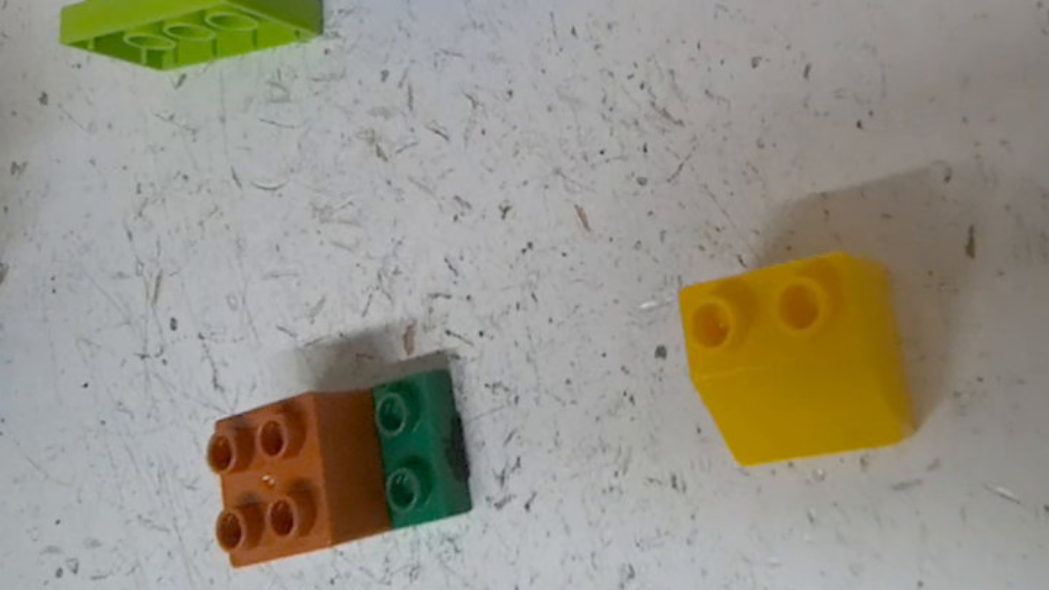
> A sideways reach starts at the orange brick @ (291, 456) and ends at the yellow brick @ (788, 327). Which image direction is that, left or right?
right
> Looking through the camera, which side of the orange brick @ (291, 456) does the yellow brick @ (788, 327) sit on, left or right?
right
